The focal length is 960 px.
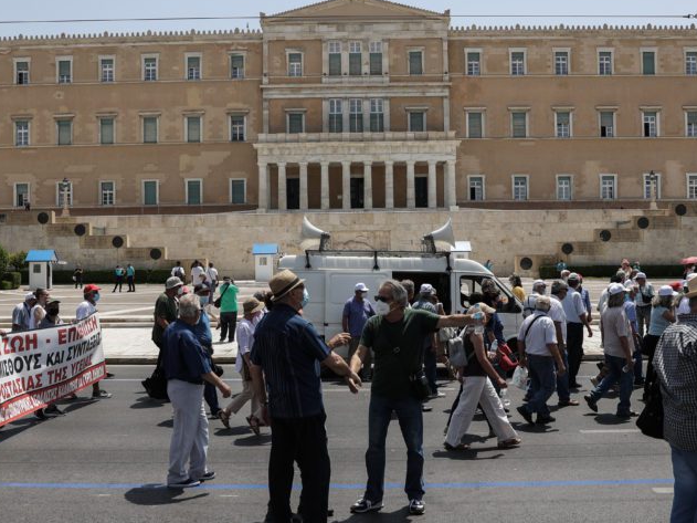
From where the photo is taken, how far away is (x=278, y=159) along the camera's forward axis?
201ft

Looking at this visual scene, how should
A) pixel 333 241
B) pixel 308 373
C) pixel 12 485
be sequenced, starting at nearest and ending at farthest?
pixel 308 373
pixel 12 485
pixel 333 241

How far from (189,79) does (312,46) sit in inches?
334

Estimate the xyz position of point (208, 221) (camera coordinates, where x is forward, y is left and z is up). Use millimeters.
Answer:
(52572, 7693, 2180)

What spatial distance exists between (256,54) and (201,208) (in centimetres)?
1078

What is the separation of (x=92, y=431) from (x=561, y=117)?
2243 inches

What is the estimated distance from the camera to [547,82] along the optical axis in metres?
63.6

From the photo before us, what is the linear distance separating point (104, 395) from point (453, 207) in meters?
45.1

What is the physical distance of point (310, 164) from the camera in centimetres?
6183

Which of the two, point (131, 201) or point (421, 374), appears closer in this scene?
point (421, 374)

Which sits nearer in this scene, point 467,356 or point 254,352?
point 254,352

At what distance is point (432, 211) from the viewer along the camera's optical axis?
175ft

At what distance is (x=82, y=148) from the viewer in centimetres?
6415

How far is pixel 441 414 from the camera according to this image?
1183cm

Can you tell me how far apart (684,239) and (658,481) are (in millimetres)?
45943

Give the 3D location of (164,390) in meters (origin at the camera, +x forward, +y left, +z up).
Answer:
(12.90, 2.49, -1.74)

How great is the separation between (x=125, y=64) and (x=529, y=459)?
59175mm

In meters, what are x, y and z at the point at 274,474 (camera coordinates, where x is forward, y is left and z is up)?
(6.53, 0.51, -1.45)

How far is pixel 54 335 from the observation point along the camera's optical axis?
12.1 m

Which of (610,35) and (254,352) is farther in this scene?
(610,35)

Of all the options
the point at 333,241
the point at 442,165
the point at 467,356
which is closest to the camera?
the point at 467,356

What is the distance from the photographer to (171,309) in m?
13.0

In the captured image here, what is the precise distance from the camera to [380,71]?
62.9 meters
